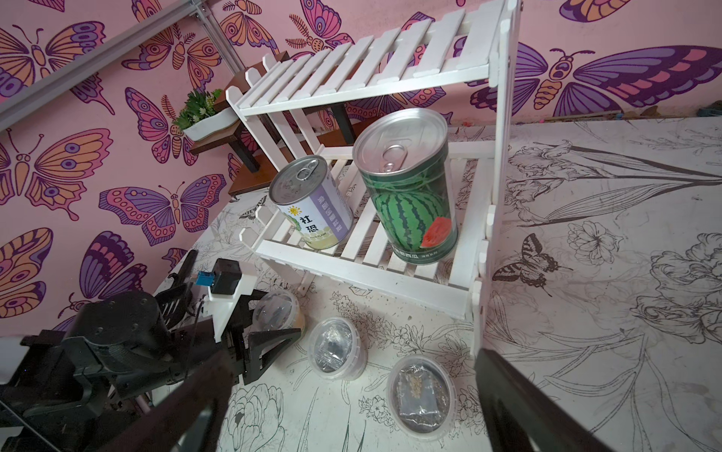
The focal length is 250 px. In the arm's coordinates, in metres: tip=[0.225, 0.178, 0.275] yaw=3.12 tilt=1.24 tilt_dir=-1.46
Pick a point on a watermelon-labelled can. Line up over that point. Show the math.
Watermelon-labelled can: pixel (402, 146)
Where the gripper would land: (435, 434)
Error right in the picture ≈ 0.032 m, ignoring height (the point only appears left of the landing spot because of the viewpoint)
Error up in the picture ≈ 0.146 m
Picture right, in the arm's axes = (cos(yaw), sin(yaw)) = (cos(3.12), sin(3.12)) = (-1.000, 0.022)
Picture up, in the arm's axes = (-sin(yaw), cos(yaw)) = (-0.022, -1.000)
Move = error right × picture right + error up × picture up = 0.032 × (-1.000, 0.022) + 0.146 × (-0.022, -1.000) = (-0.035, -0.145) m
New position = tip + move = (0.225, 0.178) + (-0.035, -0.145) = (0.190, 0.033) m
Length of the move = √((-0.035)² + (-0.145)²) = 0.149 m
Lined up to begin with (within 0.02 m)? 0.149 ≥ 0.02, so no
